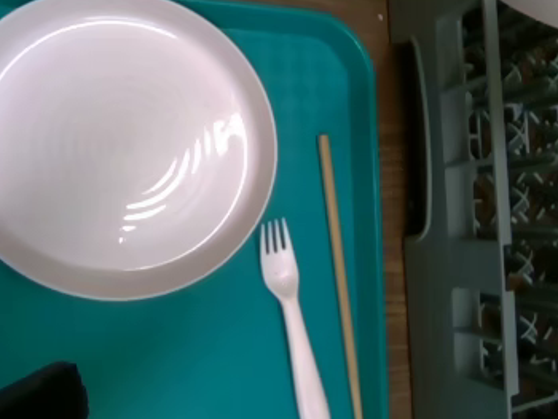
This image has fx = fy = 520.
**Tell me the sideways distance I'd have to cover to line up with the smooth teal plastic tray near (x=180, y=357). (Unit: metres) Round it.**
0.10 m to the left.

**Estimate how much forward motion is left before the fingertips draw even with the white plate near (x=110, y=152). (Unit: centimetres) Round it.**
Approximately 23 cm.

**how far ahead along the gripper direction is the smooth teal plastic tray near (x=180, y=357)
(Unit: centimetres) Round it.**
Approximately 19 cm.

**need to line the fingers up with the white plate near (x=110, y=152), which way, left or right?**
Left.

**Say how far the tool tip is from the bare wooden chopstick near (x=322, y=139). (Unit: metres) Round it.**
Approximately 0.29 m.

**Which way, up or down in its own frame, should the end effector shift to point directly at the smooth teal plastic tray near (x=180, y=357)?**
Down.

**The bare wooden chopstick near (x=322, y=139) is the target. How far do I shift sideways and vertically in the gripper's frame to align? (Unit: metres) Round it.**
0.01 m to the left / 0.05 m down.

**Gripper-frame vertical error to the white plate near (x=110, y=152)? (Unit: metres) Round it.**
0.04 m down.

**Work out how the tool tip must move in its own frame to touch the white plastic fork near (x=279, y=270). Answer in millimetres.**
37 mm to the left / 125 mm down / 232 mm forward.

